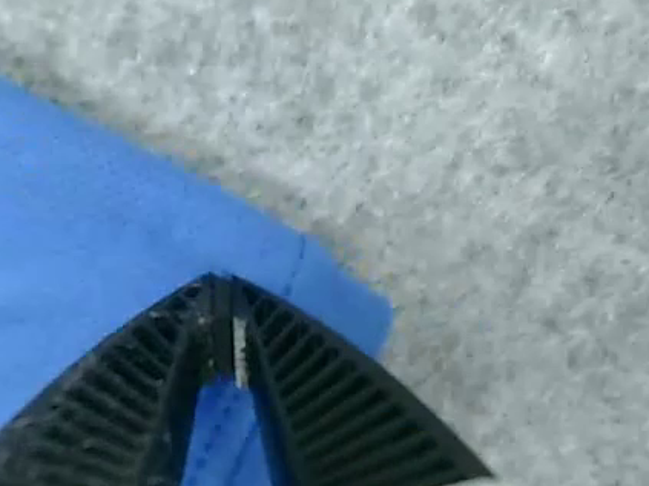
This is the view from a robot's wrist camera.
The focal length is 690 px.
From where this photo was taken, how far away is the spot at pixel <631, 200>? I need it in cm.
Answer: Maybe 13.7cm.
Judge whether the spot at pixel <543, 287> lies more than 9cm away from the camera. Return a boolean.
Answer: True
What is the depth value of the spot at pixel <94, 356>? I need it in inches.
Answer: Roughly 4.1in.
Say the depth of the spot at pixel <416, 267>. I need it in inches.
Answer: Approximately 5.4in.
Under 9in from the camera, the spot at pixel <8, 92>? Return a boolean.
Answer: True
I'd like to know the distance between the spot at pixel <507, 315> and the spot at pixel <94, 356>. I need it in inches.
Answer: 3.2in or so.
